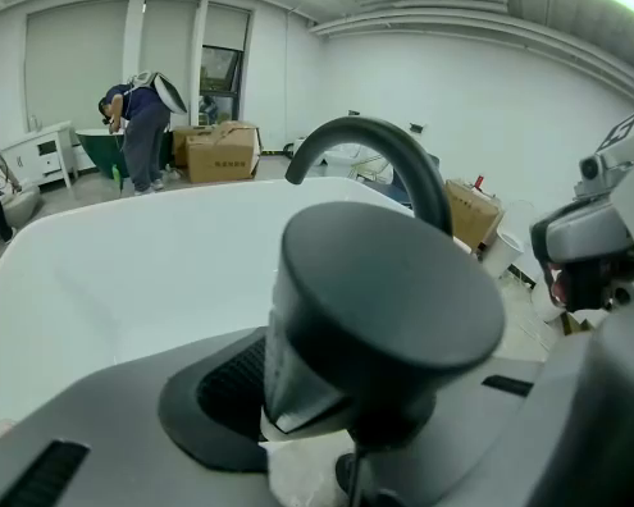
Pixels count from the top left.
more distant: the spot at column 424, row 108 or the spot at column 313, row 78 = spot at column 313, row 78
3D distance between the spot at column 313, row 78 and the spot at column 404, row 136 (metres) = 4.1
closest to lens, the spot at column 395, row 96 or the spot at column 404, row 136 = spot at column 404, row 136
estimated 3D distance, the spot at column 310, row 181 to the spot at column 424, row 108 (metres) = 2.4
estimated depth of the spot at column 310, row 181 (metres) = 0.9
